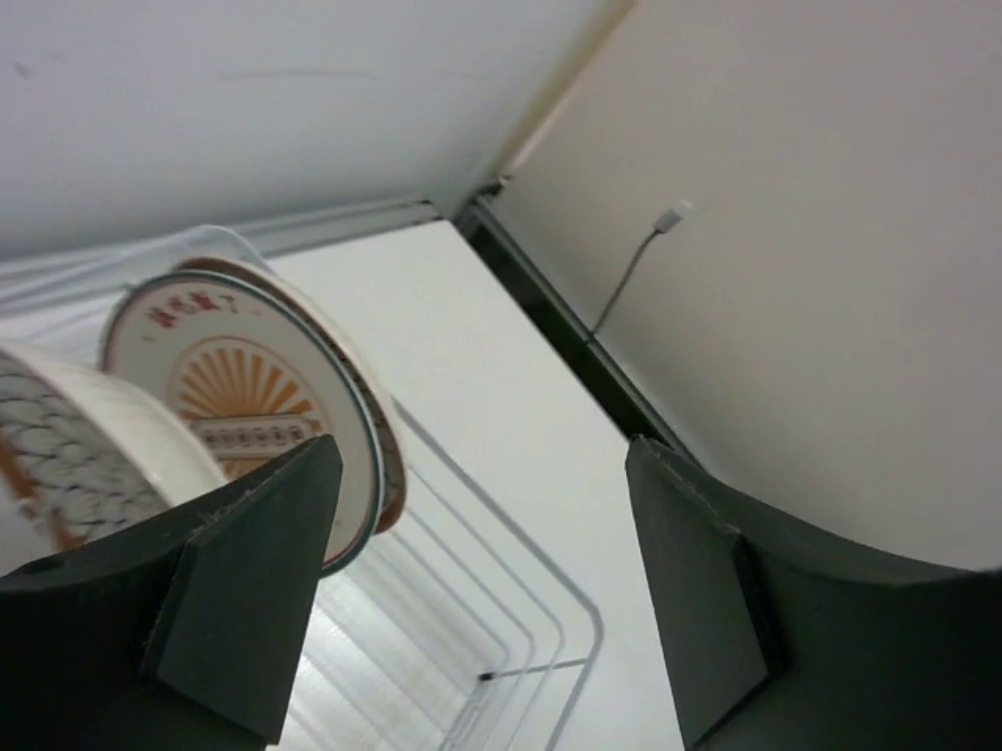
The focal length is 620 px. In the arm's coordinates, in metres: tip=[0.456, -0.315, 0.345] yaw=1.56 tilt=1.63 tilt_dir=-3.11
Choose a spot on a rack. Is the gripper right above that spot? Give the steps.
Rack: pixel (440, 645)
Going straight down, the gripper lands at: (176, 749)
Gap right in the image ~ 0.164 m
Gap up in the image ~ 0.091 m
Image right, in the arm's axes = (cos(yaw), sin(yaw)) = (cos(1.56), sin(1.56)) = (0.011, 1.000)
Image up, in the arm's axes = (-sin(yaw), cos(yaw)) = (-1.000, 0.011)
Move = gap right * image right + gap up * image up = 0.164 * (0.011, 1.000) + 0.091 * (-1.000, 0.011) = (-0.089, 0.165) m
Target = tip + move = (0.456, -0.315) + (-0.089, 0.165) = (0.367, -0.150) m
Distance to move = sqrt((-0.089)**2 + 0.165**2) = 0.187 m
Lined up (within 0.02 m)? 0.187 >= 0.02, so no
